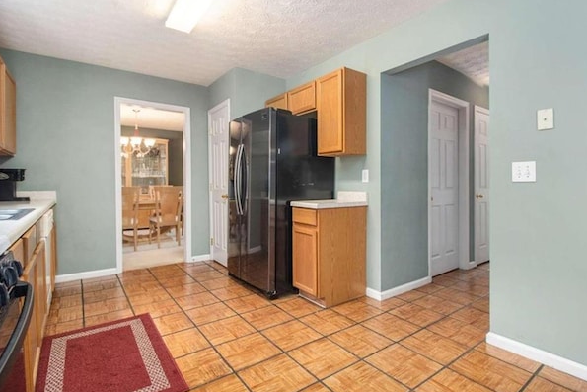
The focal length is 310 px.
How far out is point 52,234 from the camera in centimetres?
282

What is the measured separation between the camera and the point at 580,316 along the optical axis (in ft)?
5.35

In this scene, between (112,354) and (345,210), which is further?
(345,210)

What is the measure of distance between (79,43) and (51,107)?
796 mm

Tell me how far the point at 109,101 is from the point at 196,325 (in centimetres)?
281

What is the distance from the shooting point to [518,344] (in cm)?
186

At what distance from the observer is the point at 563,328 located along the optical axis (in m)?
1.69

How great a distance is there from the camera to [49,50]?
3181 millimetres

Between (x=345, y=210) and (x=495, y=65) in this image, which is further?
(x=345, y=210)

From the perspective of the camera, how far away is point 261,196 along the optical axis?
2.89 meters

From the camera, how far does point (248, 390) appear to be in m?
1.57

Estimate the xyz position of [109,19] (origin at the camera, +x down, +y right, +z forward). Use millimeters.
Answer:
(-1411, -1473, 2559)

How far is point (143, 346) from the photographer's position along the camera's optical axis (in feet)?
6.63

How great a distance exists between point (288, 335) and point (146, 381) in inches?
35.0

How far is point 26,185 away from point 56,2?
6.13 ft

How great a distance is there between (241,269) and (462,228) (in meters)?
2.68

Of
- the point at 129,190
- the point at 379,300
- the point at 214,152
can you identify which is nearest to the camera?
the point at 379,300

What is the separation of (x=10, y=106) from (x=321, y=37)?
291 cm

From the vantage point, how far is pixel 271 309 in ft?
8.55

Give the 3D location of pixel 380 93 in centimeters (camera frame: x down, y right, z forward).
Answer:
(-91, 77, 277)

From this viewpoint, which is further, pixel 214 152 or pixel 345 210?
pixel 214 152

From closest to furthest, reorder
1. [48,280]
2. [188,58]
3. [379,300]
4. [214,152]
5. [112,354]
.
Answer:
1. [112,354]
2. [48,280]
3. [379,300]
4. [188,58]
5. [214,152]

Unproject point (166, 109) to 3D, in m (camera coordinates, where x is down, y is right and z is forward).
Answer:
(-1.11, -1.62, 4.05)
